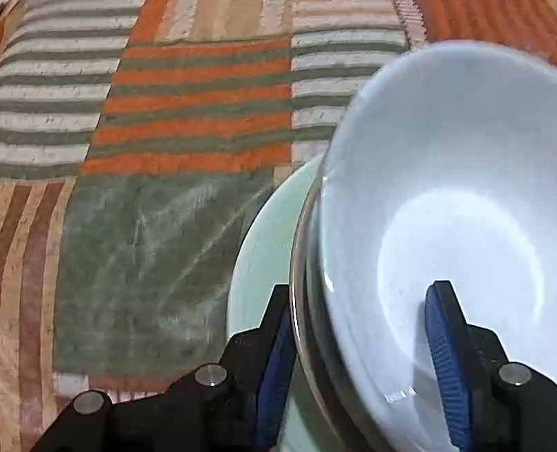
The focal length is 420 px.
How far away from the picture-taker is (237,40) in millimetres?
267

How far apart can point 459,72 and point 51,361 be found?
20.5 centimetres

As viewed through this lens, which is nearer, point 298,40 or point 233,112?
point 233,112

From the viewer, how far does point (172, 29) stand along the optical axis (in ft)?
0.90

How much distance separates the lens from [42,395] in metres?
0.16

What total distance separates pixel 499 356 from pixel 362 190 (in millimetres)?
59

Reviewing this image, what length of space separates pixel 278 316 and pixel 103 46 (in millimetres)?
252

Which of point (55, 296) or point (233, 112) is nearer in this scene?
point (55, 296)

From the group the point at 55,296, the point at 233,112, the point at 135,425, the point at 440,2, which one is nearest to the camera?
the point at 135,425

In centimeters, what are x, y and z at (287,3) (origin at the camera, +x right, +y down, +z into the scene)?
(0.1, -16.5, 28.6)

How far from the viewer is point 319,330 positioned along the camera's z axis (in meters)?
0.09

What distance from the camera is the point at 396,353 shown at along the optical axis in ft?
0.37

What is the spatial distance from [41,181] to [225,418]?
194 millimetres

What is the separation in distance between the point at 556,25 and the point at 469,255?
1.092 ft

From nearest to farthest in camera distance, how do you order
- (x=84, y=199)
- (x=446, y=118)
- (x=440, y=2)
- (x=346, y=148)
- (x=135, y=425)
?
(x=135, y=425) → (x=346, y=148) → (x=446, y=118) → (x=84, y=199) → (x=440, y=2)

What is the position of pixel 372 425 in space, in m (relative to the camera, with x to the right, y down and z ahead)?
(0.018, 0.043, 0.082)

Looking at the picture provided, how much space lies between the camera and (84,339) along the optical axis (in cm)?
17.5

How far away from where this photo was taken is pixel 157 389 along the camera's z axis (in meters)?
0.17

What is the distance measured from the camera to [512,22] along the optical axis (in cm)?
29.7

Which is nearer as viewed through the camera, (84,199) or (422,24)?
(84,199)

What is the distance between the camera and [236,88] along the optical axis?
0.790 ft

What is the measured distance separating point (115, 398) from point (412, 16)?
11.97 inches

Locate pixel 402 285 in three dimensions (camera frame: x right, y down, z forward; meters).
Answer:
(0.037, 0.018, 0.124)
